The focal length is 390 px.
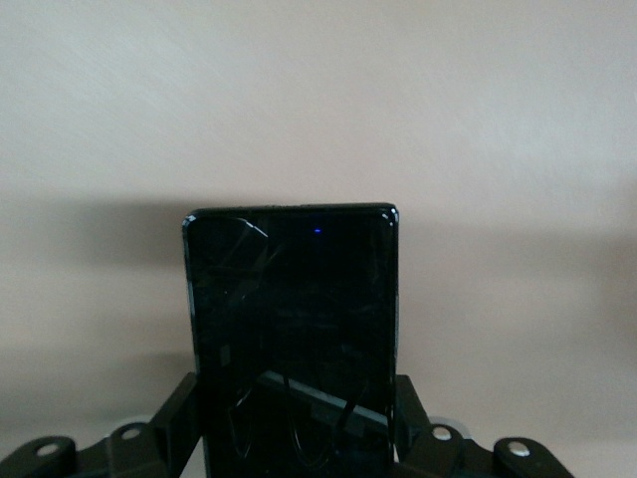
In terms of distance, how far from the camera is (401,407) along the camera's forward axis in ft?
0.422

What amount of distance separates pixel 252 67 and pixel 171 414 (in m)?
0.138

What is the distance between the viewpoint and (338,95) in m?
0.178

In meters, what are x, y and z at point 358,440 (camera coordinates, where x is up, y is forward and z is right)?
(-0.071, 0.137, 0.013)

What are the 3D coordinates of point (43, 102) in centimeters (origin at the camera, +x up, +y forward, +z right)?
(5.3, 14.5, -10.5)

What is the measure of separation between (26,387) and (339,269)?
0.148m

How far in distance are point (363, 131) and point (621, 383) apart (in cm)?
23.2

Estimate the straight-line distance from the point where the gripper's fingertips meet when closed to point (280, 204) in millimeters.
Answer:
82

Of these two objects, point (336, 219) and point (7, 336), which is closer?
point (336, 219)

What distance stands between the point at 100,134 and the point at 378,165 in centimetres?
12.3

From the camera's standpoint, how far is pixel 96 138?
152 millimetres

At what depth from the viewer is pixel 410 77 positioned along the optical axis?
187 mm

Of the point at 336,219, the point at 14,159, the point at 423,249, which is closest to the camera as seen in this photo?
the point at 336,219

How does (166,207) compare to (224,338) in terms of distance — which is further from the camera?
(166,207)

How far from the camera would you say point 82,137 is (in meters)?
0.151

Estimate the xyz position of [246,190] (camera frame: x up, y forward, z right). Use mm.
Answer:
(24, 174, -34)

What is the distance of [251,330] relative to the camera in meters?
0.132

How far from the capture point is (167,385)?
183mm

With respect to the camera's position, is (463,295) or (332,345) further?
(463,295)

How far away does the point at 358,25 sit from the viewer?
0.174 m

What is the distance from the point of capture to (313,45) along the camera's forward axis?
17.0 centimetres

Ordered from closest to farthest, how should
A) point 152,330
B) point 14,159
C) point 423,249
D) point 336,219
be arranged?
point 336,219 < point 14,159 < point 152,330 < point 423,249

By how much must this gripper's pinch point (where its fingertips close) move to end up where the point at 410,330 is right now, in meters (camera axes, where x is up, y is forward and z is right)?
(0.016, 0.040, 0.058)

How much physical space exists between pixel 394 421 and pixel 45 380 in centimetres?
14.9

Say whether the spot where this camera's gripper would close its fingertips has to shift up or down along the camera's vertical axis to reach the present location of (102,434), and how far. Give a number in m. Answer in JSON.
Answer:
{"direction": "down", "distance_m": 0.027}

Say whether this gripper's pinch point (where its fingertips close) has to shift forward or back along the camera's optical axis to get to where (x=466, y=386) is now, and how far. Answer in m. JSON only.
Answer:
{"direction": "forward", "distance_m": 0.054}

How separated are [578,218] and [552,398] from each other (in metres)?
0.110
